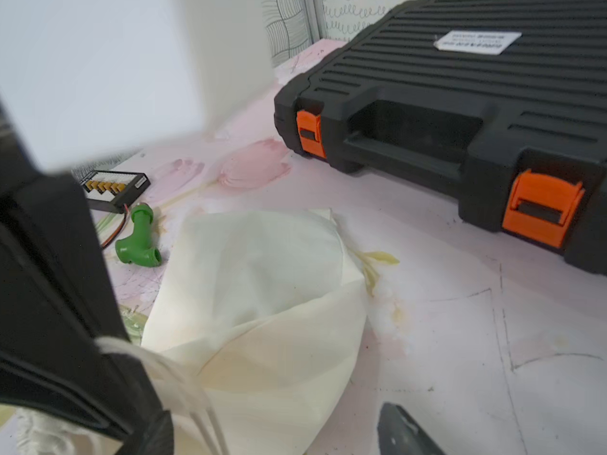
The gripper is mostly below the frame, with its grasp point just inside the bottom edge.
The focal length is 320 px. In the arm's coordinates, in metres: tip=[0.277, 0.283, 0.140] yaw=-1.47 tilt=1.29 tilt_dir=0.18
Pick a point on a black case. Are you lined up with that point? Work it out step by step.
Black case: at (601, 104)
Where the gripper would land, going straight down: (275, 426)
Error right in the image: about 0.214 m
Error up in the image: about 0.183 m
Image right, in the arm's axes = (cos(yaw), sin(yaw)) = (cos(-1.47), sin(-1.47)) = (0.101, -0.995)
Image up, in the arm's axes = (-sin(yaw), cos(yaw)) = (0.995, 0.101)
Move = error right * image right + error up * image up = 0.214 * (0.101, -0.995) + 0.183 * (0.995, 0.101) = (0.204, -0.194) m
Target = tip + move = (0.277, 0.283) + (0.204, -0.194) = (0.481, 0.089) m
Length of the move = sqrt(0.204^2 + (-0.194)^2) = 0.282 m
Lined up (within 0.02 m)? 0.282 >= 0.02, so no
